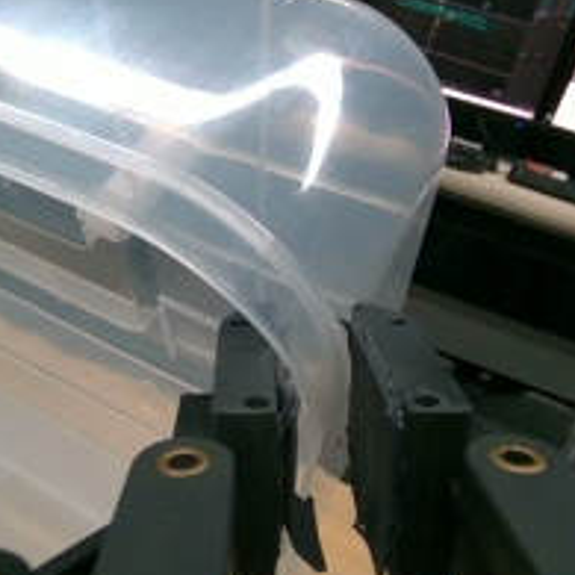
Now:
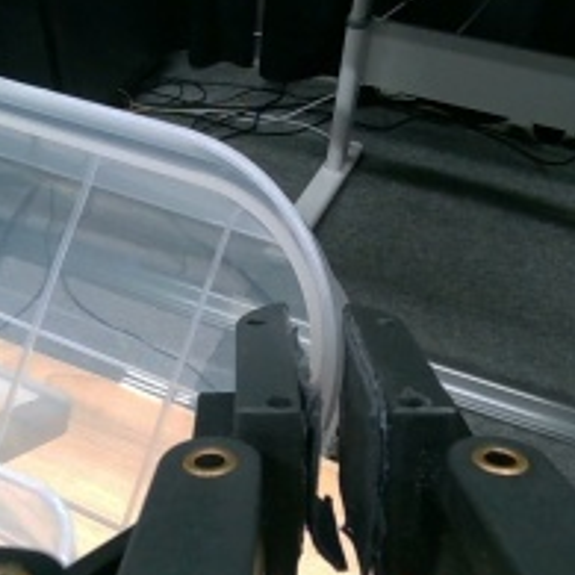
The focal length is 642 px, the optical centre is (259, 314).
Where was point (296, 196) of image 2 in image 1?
hidden
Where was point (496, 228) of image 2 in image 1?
hidden
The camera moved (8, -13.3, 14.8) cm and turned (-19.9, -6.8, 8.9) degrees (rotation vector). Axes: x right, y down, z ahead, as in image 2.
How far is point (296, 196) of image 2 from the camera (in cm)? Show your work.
Same point in image 1: hidden, so can't triangulate
Depth by eye ≈ 156.7 cm
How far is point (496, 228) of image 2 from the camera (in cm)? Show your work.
Same point in image 1: hidden, so can't triangulate
Depth by eye ≈ 153.2 cm
